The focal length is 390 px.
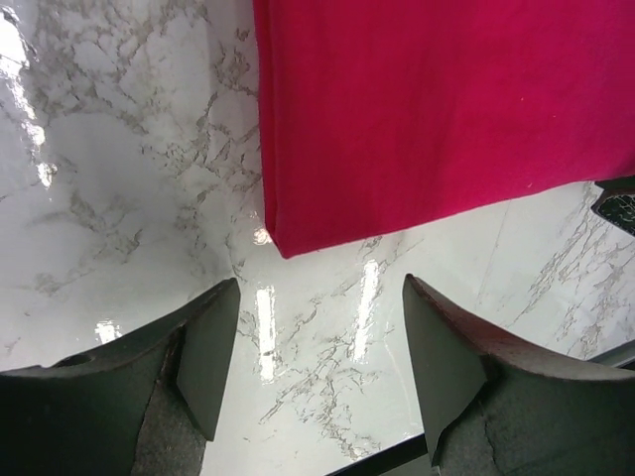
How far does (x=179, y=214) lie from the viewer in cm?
13.4

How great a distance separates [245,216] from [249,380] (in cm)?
9.1

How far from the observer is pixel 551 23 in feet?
0.443

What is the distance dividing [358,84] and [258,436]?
19.5cm

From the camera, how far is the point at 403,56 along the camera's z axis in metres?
0.119

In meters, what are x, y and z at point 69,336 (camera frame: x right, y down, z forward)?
(-0.092, 0.035, 0.140)

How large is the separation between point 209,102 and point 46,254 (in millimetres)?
71

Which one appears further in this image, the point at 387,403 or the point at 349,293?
the point at 387,403

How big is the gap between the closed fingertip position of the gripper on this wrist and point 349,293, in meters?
0.043

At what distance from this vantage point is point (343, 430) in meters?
0.255

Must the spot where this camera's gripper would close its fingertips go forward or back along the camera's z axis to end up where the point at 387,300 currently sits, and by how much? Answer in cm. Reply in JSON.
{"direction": "forward", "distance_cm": 5.5}

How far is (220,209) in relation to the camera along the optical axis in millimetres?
139

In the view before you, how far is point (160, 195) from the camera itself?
128mm

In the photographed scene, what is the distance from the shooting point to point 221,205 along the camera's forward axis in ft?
0.454

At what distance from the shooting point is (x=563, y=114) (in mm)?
154

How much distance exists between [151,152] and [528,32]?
0.133 metres

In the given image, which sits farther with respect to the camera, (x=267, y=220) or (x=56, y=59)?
(x=267, y=220)

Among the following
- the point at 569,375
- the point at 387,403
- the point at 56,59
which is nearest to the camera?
the point at 569,375

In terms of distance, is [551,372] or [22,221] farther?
[22,221]

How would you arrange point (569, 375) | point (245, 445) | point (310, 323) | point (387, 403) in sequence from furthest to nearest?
point (387, 403)
point (245, 445)
point (310, 323)
point (569, 375)

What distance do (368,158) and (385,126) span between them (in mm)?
12

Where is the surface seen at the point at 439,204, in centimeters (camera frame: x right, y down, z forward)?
(4.5, -1.4, 15.1)

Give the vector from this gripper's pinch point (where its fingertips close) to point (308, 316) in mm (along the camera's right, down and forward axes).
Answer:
(-6, 18, 37)

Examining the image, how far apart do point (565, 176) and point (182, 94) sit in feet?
0.512

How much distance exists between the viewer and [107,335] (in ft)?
0.480

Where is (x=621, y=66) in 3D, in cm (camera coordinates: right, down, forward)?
(12.1, -7.0, 15.6)

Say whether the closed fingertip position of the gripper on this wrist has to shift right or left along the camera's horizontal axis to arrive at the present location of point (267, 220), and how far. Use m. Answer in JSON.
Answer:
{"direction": "left", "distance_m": 0.018}
